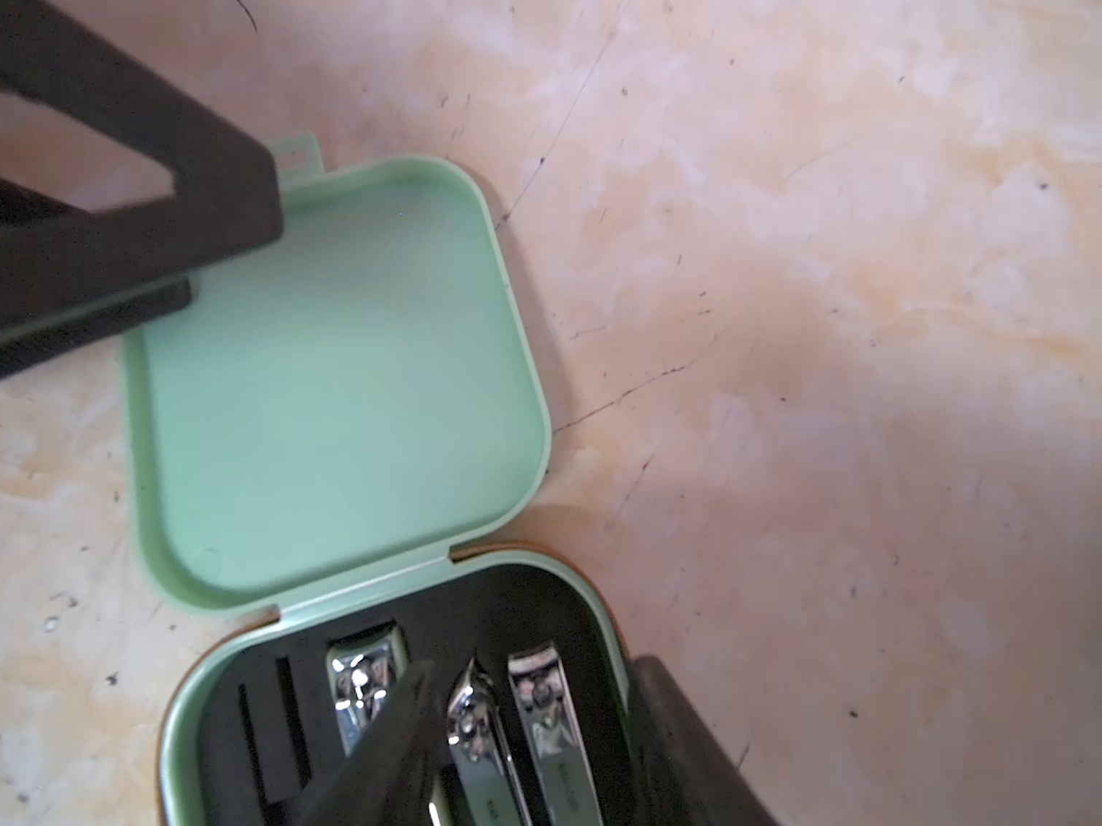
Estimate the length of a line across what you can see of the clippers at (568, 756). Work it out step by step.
Real size ≈ 1.3 cm
Edges: (535, 766), (586, 751)
Apparent size = √((586 − 535)² + (766 − 751)²) = 53 px
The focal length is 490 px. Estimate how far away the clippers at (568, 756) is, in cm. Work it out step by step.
Distance from the camera = focal length × real size / apparent size = 490 × 1.3 / 53 = 12.0 cm
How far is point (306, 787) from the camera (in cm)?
11.6
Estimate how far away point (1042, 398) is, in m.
0.148
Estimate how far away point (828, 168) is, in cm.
16.0
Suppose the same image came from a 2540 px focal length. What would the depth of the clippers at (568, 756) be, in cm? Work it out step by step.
Distance from the camera = focal length × real size / apparent size = 2540 × 1.3 / 53 = 62.3 cm
